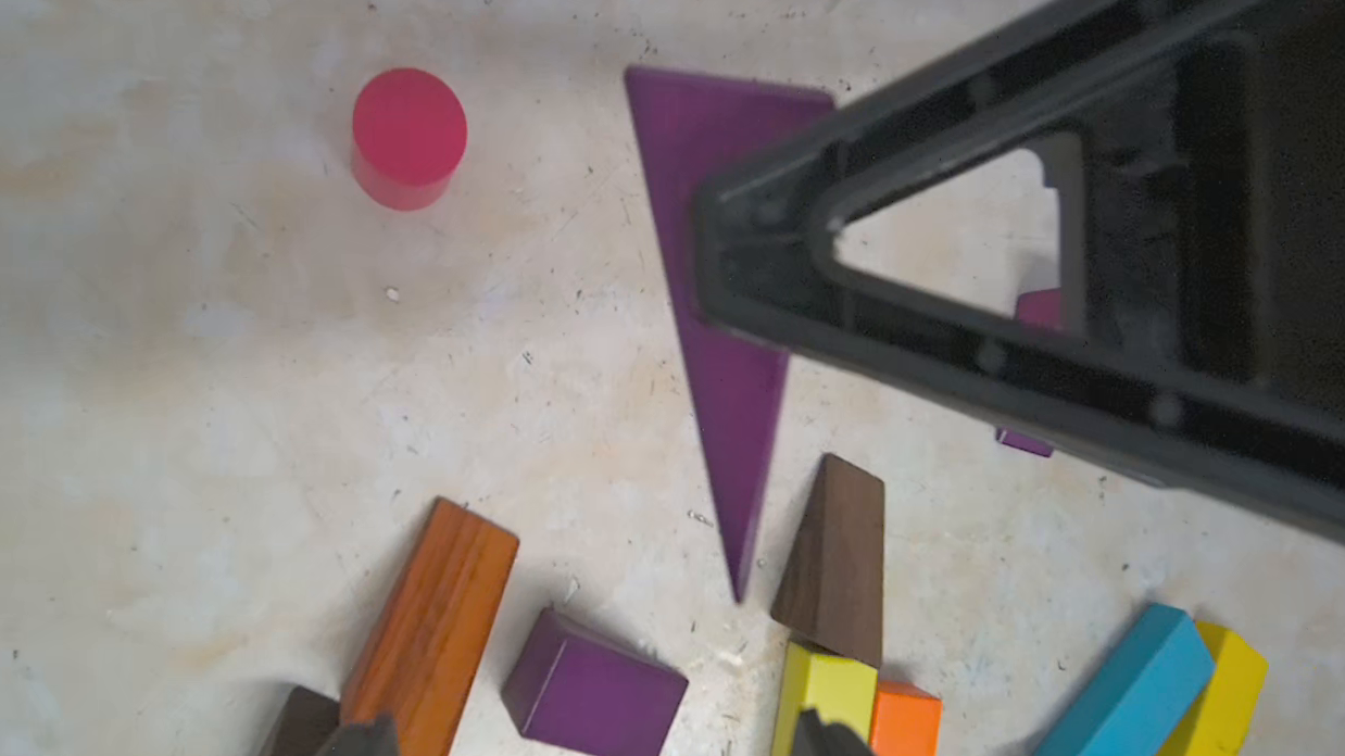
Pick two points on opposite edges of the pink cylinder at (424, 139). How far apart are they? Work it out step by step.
Physical size ≈ 3.0 cm
Opposite edges: (352, 139), (467, 139)
Size in pixels = 467 - 352 = 115 px
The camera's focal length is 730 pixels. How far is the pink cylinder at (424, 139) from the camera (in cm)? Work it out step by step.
Depth = focal length · physical size / size in pixels = 730 · 3.0 / 115 = 19.0 cm
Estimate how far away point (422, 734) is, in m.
0.194
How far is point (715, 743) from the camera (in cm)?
24.6
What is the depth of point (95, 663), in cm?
19.1
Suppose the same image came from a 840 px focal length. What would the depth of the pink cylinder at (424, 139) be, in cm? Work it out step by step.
Depth = focal length · physical size / size in pixels = 840 · 3.0 / 115 = 21.9 cm
